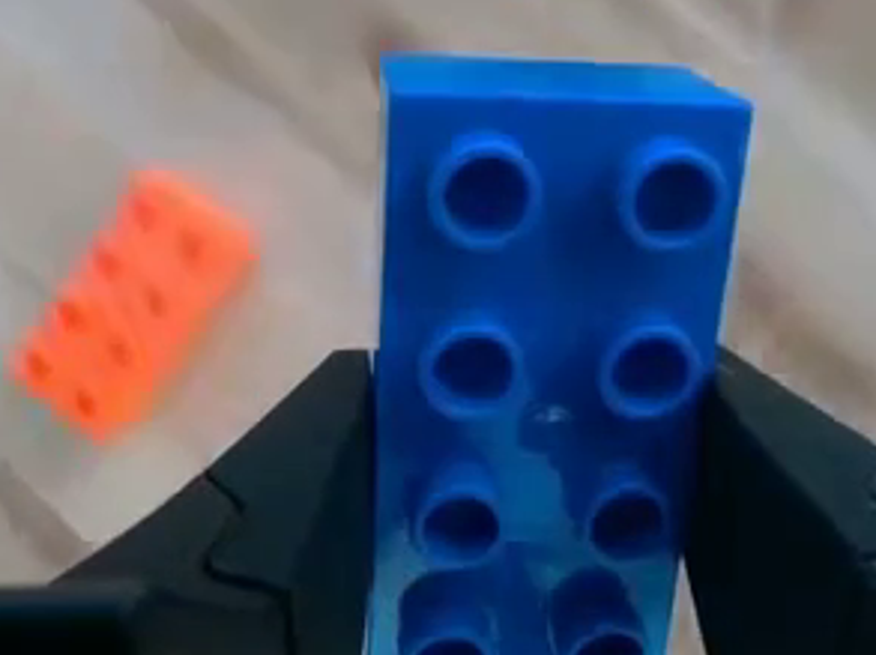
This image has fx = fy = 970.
If I tell someone standing where the camera is to look left of the blue block at pixel x=560, y=160 to find the orange block at pixel x=168, y=261, is that correct advice? -> yes
After a quarter turn counterclockwise, is the orange block at pixel x=168, y=261 below or above the blue block at pixel x=560, y=160? -> below
If you index the photo as a matrix with rows counted from the top, does the orange block at pixel x=168, y=261 sit in a later row than the blue block at pixel x=560, y=160? -> yes
